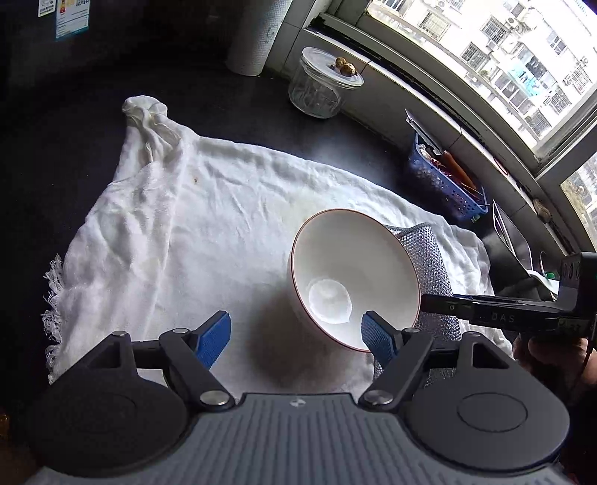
[request] Let me check the distance from the surface at column 398, row 88 to the surface at column 314, row 169.
[reply] 24.0 centimeters.
[request] Not the pixel distance, the real one: how far is the surface at column 199, row 77 from the surface at column 380, row 191?
[reply] 32.2 centimeters.
[request] How far is the surface at column 263, row 150 to the surface at column 208, row 112?
[reply] 10.1 centimeters.
[request] Quick one: depth of the surface at column 398, row 88?
[reply] 39.2 centimeters.
